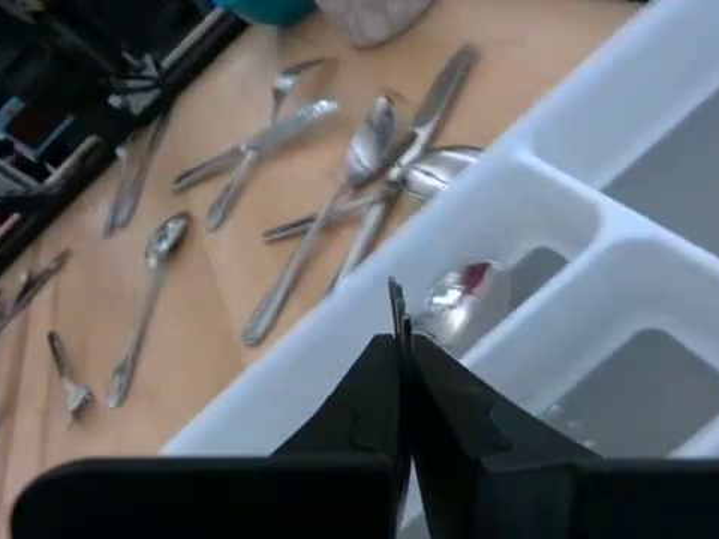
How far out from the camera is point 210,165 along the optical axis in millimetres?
454

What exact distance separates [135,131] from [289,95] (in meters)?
0.304

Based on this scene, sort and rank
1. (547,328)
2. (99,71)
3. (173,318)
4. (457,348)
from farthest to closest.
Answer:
(99,71) → (173,318) → (457,348) → (547,328)

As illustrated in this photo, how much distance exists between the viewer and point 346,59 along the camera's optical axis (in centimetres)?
42.7

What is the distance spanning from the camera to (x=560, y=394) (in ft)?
0.584

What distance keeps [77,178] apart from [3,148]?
2146 millimetres

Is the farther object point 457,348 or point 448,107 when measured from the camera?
point 448,107

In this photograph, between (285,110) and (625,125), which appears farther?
(285,110)

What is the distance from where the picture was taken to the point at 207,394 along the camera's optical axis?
0.969 ft

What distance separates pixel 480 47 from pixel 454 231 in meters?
0.189

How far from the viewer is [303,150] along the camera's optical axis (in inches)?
15.21

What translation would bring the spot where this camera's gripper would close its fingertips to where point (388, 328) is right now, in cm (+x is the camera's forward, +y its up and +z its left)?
(10.2, -0.6, -0.4)

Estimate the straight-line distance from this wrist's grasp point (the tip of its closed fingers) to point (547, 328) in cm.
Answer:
7.6

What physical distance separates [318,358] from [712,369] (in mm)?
142

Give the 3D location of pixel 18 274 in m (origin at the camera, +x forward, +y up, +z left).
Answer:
(0.625, -0.007, 0.448)

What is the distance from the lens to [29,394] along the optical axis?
0.428m

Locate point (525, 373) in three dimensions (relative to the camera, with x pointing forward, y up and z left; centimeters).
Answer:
(16.9, -3.6, -5.7)

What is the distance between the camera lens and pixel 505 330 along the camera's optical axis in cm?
16.1

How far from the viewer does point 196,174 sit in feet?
1.518

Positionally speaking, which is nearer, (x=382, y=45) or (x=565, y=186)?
(x=565, y=186)

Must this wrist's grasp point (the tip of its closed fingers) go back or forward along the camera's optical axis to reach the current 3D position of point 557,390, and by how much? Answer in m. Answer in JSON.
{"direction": "forward", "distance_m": 0.069}

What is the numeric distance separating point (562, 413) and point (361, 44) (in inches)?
13.30

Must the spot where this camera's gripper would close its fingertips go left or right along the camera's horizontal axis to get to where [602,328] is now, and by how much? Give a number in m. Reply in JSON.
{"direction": "right", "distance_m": 0.077}

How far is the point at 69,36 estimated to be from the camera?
0.543m

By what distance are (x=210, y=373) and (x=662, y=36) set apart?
29.0 centimetres

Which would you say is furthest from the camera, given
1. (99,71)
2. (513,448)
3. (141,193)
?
(99,71)

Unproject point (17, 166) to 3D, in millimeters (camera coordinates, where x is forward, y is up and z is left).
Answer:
(2307, 497, 1660)
